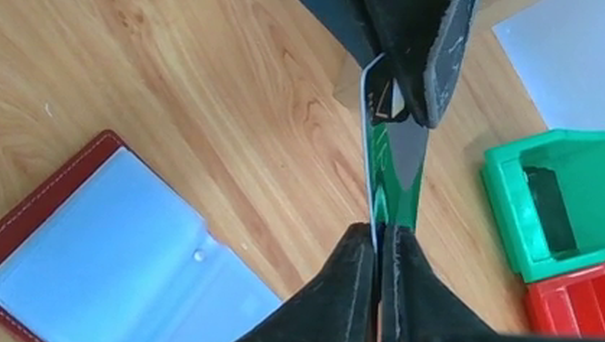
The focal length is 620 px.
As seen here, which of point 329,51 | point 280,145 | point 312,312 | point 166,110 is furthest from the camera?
point 329,51

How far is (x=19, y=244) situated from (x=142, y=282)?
5.7cm

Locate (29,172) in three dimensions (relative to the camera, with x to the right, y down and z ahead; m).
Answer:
(-0.125, 0.001, 0.302)

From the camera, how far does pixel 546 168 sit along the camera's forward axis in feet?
2.135

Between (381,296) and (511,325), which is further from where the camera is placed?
(511,325)

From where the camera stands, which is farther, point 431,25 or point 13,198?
point 13,198

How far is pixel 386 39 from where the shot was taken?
0.392ft

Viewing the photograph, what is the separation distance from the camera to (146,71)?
0.363 metres

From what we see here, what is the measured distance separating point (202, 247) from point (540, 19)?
1.699 ft

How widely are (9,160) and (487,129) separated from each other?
0.440 m

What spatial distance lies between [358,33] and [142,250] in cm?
22.4

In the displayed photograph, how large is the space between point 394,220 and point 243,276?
0.218 meters

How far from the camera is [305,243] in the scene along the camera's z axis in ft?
1.301

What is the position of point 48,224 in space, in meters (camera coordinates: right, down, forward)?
(-0.114, 0.024, 0.295)

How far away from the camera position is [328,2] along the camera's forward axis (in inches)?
4.59

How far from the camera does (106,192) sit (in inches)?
12.43

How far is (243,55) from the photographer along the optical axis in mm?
416

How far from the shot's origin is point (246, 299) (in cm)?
34.5

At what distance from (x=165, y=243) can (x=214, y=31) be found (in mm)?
151

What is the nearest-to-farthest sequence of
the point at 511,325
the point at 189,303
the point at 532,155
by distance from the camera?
1. the point at 189,303
2. the point at 511,325
3. the point at 532,155

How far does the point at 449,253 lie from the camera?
49.3 centimetres

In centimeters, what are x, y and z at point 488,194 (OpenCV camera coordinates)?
(16.9, 2.1, 54.5)

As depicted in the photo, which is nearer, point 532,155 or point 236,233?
point 236,233
